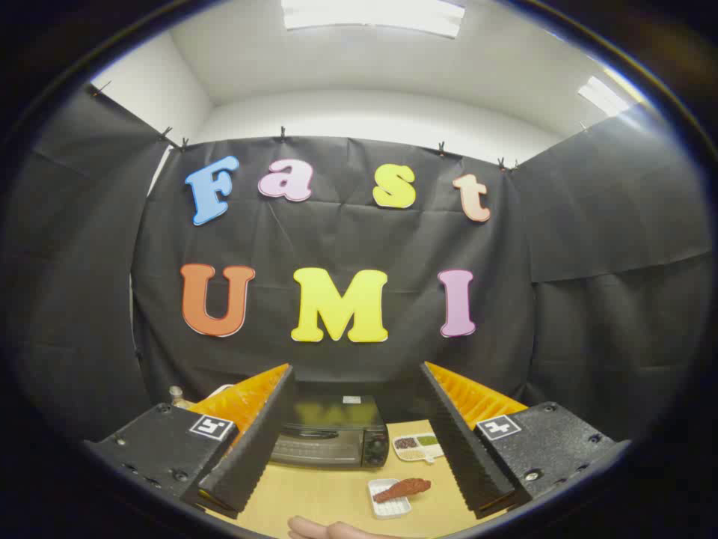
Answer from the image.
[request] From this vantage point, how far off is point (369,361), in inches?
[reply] Around 31.7 inches
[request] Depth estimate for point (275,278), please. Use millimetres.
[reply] Around 845 millimetres
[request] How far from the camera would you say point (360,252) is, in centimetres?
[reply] Around 91.0 centimetres
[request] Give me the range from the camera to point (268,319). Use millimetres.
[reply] Around 802 millimetres
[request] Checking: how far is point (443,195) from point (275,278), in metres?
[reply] Around 0.832 metres
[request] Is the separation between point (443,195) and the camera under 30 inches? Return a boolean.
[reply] False
